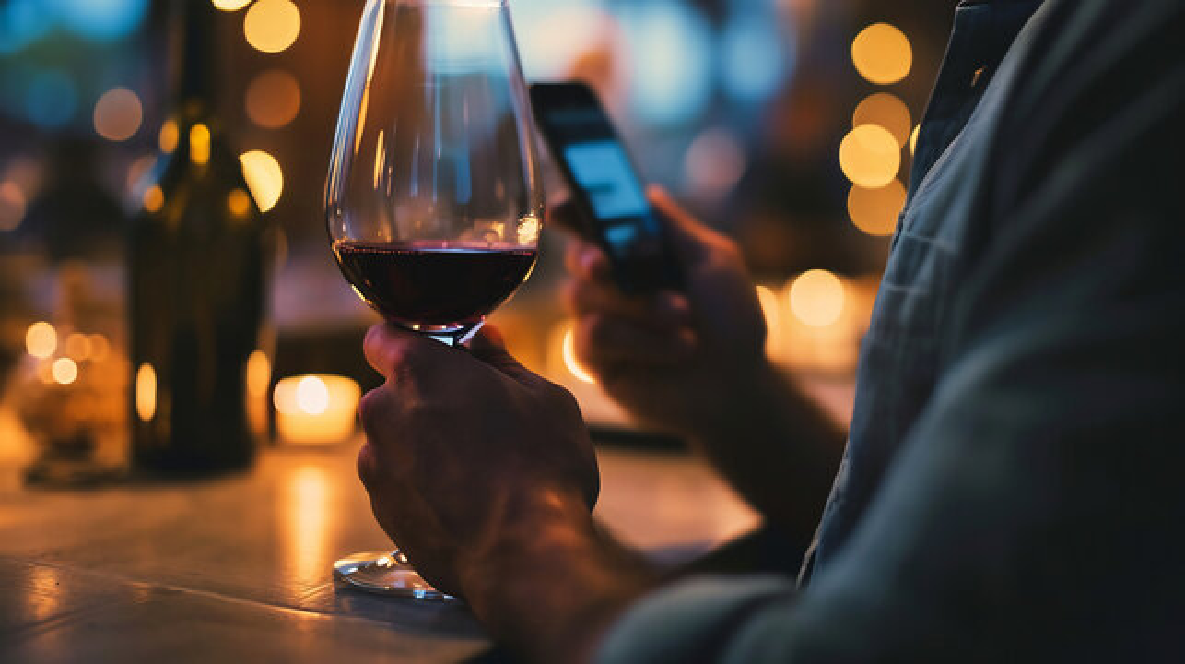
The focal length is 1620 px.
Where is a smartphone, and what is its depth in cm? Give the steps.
Position in the image: (605, 187)
Endpoints: (550, 83), (657, 288)
Size in the image = √((657 - 550)² + (288 - 83)²) = 231 px
Real size ≈ 13.7 cm
Depth = focal length · real size / size in the image = 1620 · 13.7 / 231 = 96.1 cm
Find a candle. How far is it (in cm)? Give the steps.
Position in the image: (316, 408)
Endpoints: (277, 414), (356, 404)
Size in the image = √((356 - 277)² + (414 - 404)²) = 80 px
Real size ≈ 5.2 cm
Depth = focal length · real size / size in the image = 1620 · 5.2 / 80 = 105.3 cm
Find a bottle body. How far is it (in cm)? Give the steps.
Position in the image: (196, 305)
Endpoints: (188, 471), (199, 113)
Size in the image = √((199 - 188)² + (471 - 113)²) = 358 px
Real size ≈ 21.1 cm
Depth = focal length · real size / size in the image = 1620 · 21.1 / 358 = 95.5 cm
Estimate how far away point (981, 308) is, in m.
0.60
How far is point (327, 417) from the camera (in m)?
1.06
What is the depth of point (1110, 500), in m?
0.58
